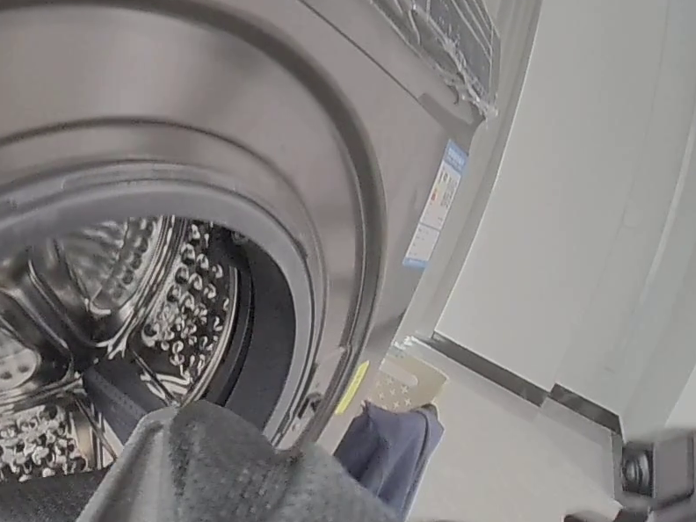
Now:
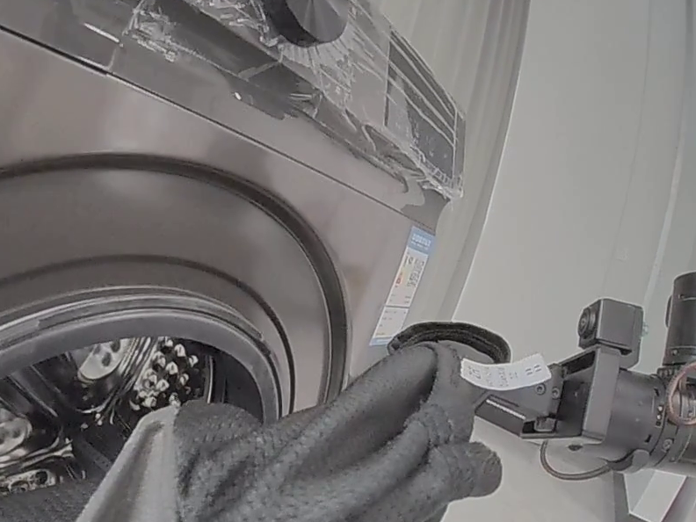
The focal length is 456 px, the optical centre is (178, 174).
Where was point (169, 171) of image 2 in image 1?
[210, 21]
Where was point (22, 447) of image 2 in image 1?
[31, 381]
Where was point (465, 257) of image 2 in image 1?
[477, 208]
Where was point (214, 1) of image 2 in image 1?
out of view
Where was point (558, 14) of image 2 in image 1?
out of view
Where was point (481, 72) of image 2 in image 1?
[498, 25]
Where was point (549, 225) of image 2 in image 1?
[560, 185]
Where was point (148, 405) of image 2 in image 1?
[163, 335]
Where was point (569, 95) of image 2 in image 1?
[586, 55]
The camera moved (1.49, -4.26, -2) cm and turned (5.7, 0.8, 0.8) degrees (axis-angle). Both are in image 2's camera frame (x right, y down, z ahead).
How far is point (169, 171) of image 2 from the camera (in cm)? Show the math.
Same point in image 1: (210, 21)
Lens distortion: small
Without the rotation = (210, 21) rotated by (-5.7, -0.8, -0.8) degrees = (201, 70)
Shift in y = 70 − 171 = -101 px
Pixels from centre = 70 − 174 = -104 px
Depth = (focal length × move down − pixels from centre × move ahead) ÷ shift = (456 × (-4.26) − (-104) × (-2)) ÷ (-101) = (-1942.56 − 208) ÷ (-101) = -2150.56 ÷ (-101) = 21.3 cm
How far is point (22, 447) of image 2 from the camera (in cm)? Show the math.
Same point in image 1: (31, 381)
Lens distortion: too large to triangulate
Depth by eye ≈ 52.3 cm
